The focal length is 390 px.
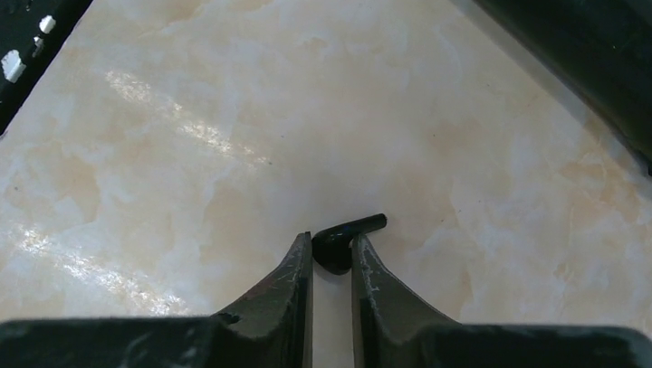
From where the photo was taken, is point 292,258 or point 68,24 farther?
point 68,24

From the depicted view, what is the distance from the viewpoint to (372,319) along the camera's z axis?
0.076 metres

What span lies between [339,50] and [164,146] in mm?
76

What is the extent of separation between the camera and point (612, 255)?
0.553ft

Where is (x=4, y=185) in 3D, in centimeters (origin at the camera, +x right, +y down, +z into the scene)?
(-11.2, 0.1, 14.1)

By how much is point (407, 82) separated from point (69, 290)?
0.149 metres

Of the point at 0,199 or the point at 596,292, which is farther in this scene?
the point at 596,292

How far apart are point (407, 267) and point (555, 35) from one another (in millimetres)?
104

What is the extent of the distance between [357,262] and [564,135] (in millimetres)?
117

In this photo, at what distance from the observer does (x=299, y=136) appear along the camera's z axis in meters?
0.153

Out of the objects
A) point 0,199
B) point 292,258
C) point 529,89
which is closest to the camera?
point 292,258

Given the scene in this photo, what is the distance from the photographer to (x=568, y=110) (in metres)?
0.167

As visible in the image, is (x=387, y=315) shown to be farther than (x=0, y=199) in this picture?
No

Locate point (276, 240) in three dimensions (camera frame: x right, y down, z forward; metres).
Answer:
(-0.019, 0.022, 0.152)

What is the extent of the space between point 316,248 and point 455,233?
5.9 centimetres

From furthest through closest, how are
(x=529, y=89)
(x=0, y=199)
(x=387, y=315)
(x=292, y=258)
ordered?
1. (x=529, y=89)
2. (x=0, y=199)
3. (x=292, y=258)
4. (x=387, y=315)

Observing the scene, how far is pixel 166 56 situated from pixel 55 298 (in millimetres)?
96

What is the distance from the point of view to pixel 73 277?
5.64 inches

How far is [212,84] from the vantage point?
150mm

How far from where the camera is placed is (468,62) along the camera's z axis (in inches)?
6.37

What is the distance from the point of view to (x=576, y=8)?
5.18 inches

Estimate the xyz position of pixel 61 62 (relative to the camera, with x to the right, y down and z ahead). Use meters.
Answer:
(-0.094, -0.043, 0.144)

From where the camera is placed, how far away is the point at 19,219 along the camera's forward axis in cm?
14.1
